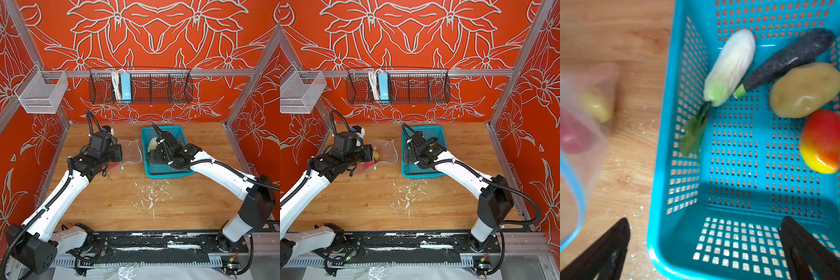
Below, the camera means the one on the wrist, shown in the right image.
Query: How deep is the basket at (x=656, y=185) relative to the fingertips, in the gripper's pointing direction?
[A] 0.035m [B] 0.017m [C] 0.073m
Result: C
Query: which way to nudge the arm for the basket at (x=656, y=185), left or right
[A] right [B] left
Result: B
